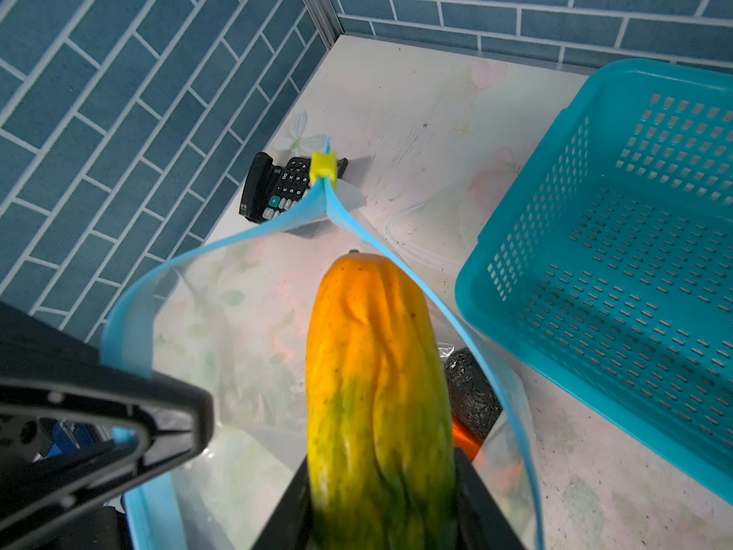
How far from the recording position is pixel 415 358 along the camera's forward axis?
0.075 metres

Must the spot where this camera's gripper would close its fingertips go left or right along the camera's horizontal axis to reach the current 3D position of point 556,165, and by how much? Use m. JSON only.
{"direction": "right", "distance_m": 0.172}

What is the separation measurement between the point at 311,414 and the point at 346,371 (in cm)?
1.3

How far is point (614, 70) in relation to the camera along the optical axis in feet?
0.883

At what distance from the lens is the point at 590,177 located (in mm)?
341

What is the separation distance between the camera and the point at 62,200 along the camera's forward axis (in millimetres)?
452

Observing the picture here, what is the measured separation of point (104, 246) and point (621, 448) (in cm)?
71.0

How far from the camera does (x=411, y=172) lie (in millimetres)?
450

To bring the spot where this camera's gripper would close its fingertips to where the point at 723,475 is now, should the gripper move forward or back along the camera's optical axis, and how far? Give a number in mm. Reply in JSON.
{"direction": "forward", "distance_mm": 73}

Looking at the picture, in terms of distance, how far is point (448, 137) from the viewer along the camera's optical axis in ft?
1.457

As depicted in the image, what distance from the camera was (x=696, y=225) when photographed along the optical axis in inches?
11.55

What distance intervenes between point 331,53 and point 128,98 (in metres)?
0.344

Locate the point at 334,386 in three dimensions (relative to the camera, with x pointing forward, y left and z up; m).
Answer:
(0.073, 0.007, -0.025)

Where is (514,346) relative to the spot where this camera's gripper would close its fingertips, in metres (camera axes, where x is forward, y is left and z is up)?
(0.140, -0.111, 0.002)

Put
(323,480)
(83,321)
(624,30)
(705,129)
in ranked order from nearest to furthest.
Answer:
(323,480) → (705,129) → (624,30) → (83,321)

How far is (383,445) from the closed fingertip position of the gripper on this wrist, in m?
0.033

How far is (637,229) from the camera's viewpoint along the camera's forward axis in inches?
12.29

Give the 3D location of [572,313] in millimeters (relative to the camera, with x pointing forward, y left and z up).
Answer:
(312, -216, -38)

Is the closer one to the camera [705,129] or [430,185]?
[705,129]

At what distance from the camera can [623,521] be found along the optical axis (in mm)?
248

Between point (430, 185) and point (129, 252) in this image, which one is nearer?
point (430, 185)

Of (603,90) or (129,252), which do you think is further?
(129,252)

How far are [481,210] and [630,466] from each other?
285 mm

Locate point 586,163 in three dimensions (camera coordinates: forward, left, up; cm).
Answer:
(32.4, -23.6, 11.1)

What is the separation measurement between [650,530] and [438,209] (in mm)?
360

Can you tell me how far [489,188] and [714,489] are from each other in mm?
321

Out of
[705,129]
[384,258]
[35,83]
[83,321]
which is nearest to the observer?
[384,258]
